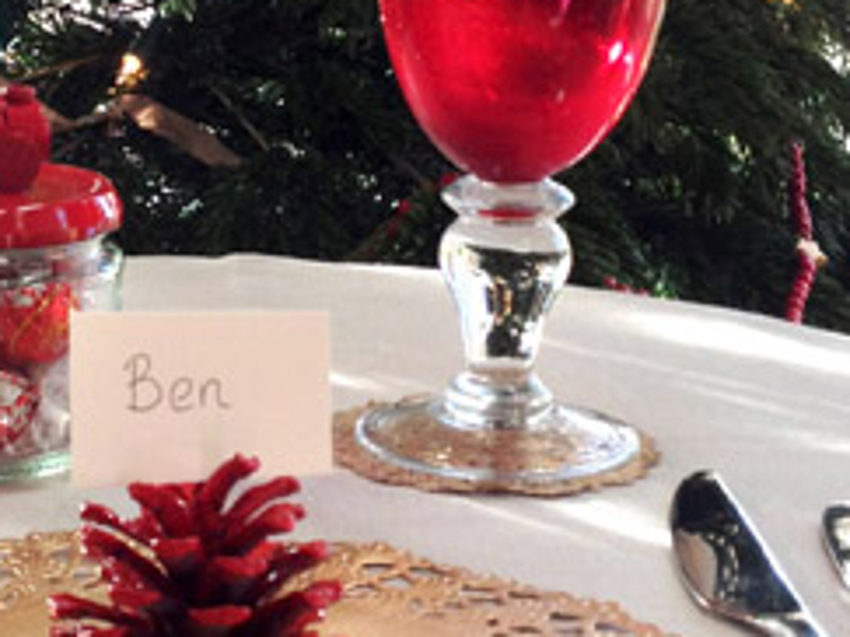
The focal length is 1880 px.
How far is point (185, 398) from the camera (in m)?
0.621
